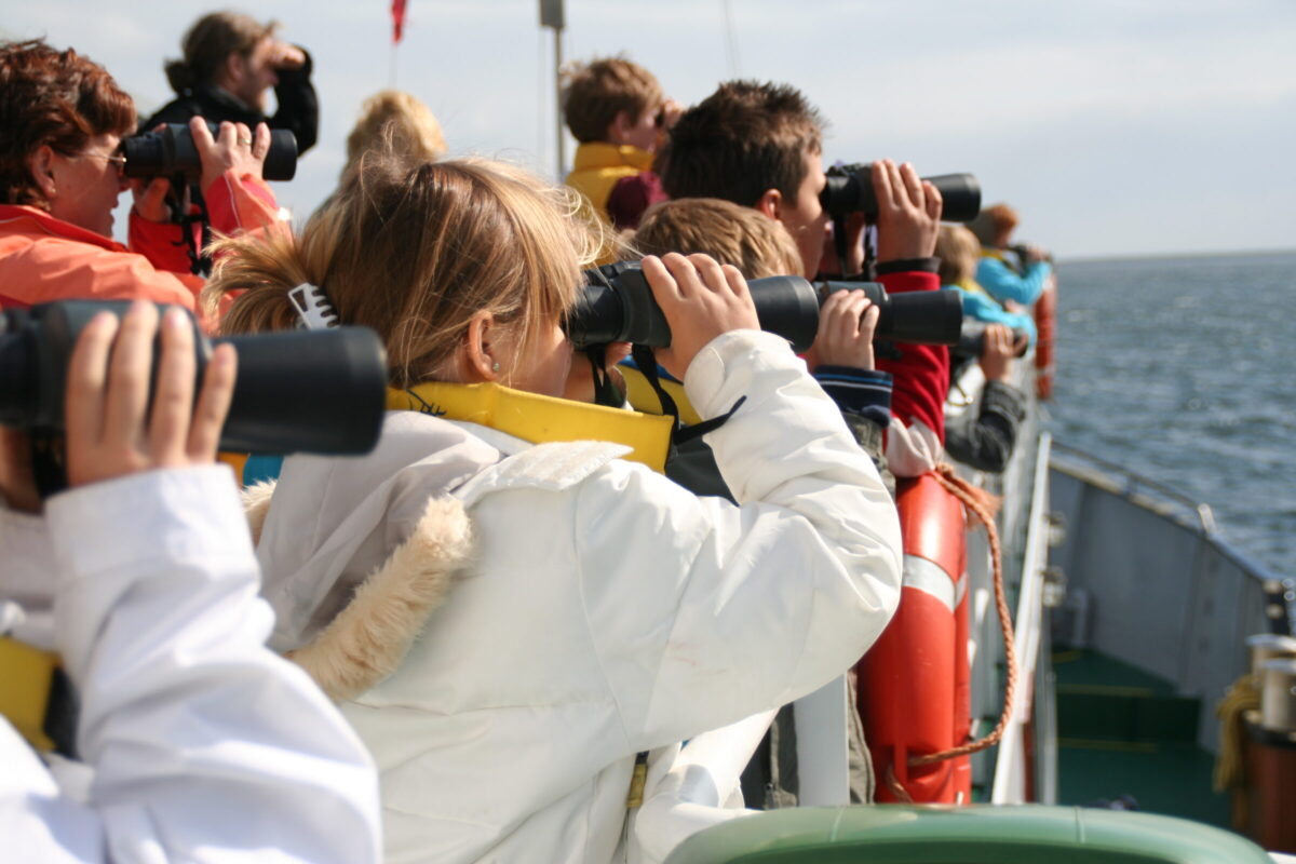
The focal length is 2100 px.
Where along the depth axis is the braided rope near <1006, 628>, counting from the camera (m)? About 2.79 meters
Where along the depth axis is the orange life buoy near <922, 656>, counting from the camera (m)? About 2.69 meters
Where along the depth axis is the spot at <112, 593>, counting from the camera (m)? About 1.62 meters
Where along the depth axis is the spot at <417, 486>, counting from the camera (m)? About 2.05 meters
